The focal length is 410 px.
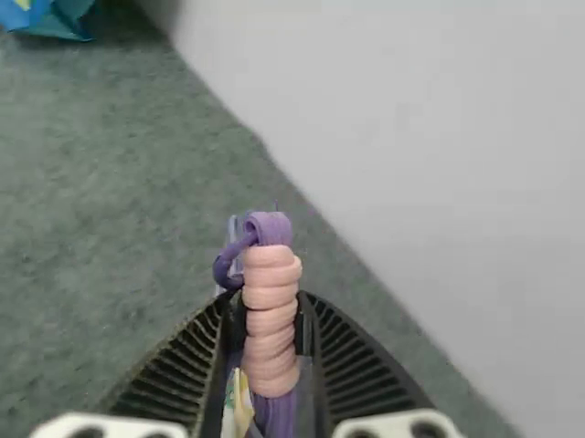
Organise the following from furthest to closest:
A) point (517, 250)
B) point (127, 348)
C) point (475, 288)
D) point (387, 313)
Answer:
point (387, 313) > point (475, 288) > point (517, 250) > point (127, 348)

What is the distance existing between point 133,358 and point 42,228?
127mm

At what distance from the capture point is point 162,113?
0.45 metres

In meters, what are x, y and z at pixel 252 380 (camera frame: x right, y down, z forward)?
(-0.012, 0.041, 0.104)

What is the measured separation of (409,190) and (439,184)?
0.03 m

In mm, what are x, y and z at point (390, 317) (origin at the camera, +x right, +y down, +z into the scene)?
(97, 107, 450)

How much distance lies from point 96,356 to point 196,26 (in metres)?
0.36

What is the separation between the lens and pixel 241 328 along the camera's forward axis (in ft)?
0.35

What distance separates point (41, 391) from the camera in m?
0.28

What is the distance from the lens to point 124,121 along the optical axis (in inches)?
16.46

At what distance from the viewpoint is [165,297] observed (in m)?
0.35

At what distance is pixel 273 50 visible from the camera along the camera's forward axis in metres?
0.42

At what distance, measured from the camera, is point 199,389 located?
82 mm

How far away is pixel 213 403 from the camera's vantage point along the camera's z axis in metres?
0.08

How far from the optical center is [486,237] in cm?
36.9

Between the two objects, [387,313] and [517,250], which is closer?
[517,250]

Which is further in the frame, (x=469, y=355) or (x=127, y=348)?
(x=469, y=355)

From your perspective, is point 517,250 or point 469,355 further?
point 469,355

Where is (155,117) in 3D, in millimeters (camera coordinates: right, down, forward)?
(-155, -109, 440)

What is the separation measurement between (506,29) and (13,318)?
1.330 feet

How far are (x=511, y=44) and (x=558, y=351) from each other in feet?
0.89

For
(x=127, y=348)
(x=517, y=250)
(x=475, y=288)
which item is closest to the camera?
(x=127, y=348)

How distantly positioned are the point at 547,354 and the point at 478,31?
29.3cm
